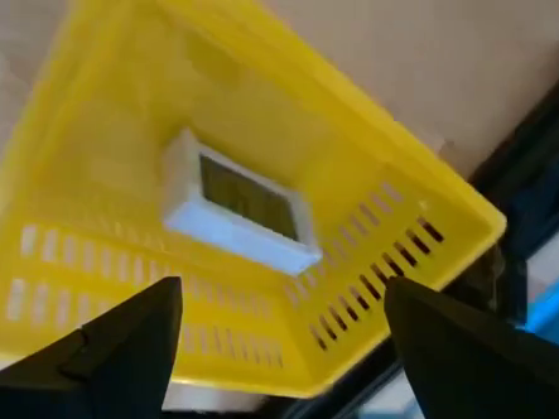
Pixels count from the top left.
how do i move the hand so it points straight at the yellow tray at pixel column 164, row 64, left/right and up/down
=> Move 3.8 centimeters left and 5.8 centimeters up.
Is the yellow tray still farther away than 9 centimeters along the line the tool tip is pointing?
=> no
